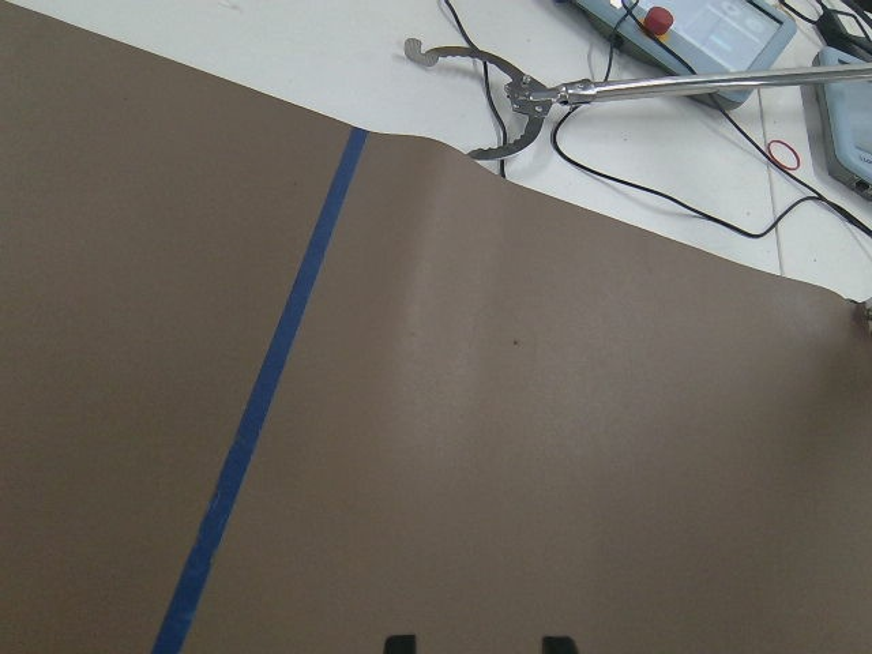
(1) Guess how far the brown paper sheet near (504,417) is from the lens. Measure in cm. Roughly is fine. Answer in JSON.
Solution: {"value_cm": 33}
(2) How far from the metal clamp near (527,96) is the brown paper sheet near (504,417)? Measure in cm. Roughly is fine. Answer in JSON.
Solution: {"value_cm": 36}
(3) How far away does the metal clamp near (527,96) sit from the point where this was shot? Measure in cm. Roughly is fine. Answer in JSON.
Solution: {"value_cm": 58}
